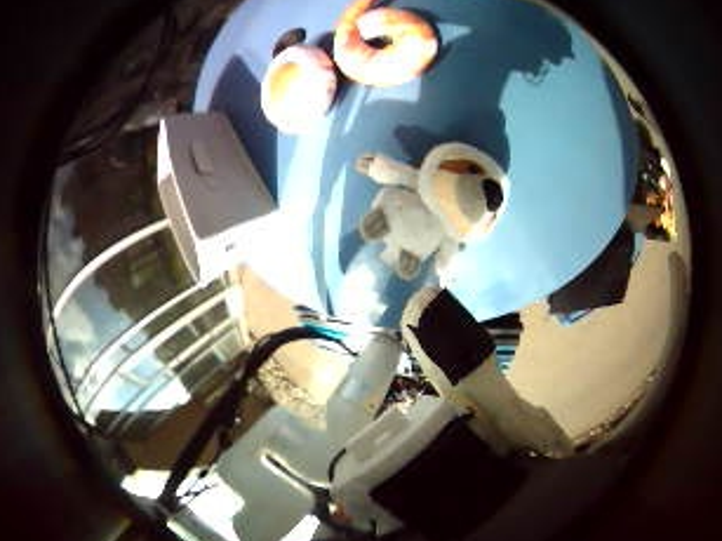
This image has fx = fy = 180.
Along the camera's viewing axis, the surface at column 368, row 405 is 0.282 m out.
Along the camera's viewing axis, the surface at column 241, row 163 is 0.263 m out.
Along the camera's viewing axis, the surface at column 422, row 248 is 0.159 m out.
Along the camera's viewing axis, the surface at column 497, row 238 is 0.171 m out.
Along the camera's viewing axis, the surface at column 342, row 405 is 0.276 m out.
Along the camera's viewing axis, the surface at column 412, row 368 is 0.412 m out.
